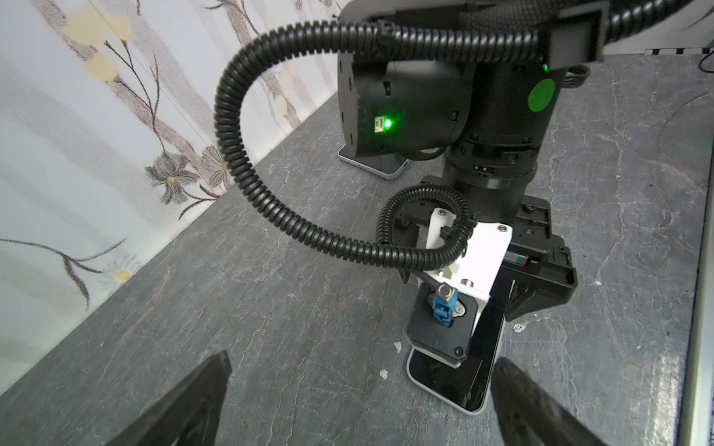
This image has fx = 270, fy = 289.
How far does the camera sit from point (549,240)? (Unit: cm) Number only.
17.7
Which one is closer to the lens, point (102,254) or point (471,230), in this image?
point (471,230)
Which is further off, point (643,400) or point (503,158)?
point (643,400)
In terms of depth, which comes first from the camera: point (244,323) or point (614,25)?
point (614,25)
Between point (471,230) and point (244,323), what's the distance? (Unit: cm) Number only.
33.7
